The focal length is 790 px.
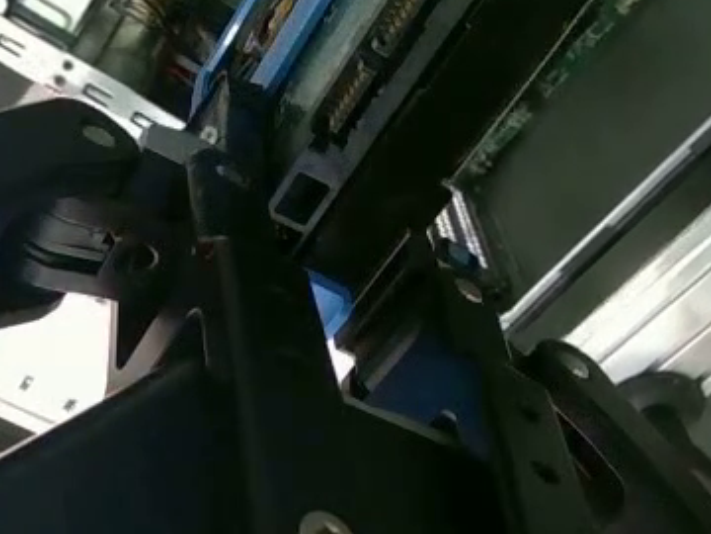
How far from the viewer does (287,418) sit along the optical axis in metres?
0.075

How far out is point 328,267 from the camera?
0.135 meters

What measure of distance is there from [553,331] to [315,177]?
0.894 feet

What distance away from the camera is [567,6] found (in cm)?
11.5

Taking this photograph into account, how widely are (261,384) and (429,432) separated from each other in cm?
2.6

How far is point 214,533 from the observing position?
0.069 m

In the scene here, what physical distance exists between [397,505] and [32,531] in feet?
0.115

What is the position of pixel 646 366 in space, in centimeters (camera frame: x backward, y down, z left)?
(-64.7, 7.6, -22.4)

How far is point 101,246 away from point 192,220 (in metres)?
0.014

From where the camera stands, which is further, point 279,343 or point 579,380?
point 579,380

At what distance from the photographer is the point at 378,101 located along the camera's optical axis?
0.400ft

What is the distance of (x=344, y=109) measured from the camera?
12.4 cm

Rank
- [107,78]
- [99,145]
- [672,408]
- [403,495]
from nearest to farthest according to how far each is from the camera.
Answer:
[403,495], [99,145], [107,78], [672,408]

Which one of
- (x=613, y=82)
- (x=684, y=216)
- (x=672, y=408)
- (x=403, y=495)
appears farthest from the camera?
(x=672, y=408)

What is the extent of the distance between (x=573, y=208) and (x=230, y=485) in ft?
1.129

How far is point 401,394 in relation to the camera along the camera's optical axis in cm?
11.8

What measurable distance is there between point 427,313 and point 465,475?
0.115 ft

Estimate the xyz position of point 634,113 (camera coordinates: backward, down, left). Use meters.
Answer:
(-0.391, -0.074, -0.134)

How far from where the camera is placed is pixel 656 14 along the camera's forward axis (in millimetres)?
430

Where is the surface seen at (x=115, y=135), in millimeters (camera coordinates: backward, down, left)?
(-108, -19, 34)

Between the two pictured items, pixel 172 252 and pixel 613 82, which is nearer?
pixel 172 252

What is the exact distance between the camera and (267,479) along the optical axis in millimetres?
67

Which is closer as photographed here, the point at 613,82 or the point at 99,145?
the point at 99,145
